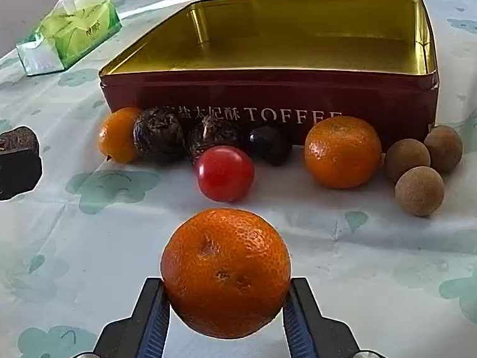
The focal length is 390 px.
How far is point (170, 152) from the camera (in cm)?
23.8
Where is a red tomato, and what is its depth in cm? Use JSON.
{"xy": [225, 173], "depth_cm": 20.0}
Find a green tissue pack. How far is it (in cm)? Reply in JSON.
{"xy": [83, 20], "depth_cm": 46.9}
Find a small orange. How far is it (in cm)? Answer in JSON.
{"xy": [225, 263], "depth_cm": 10.5}
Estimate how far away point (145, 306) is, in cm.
10.0
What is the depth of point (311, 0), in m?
0.34
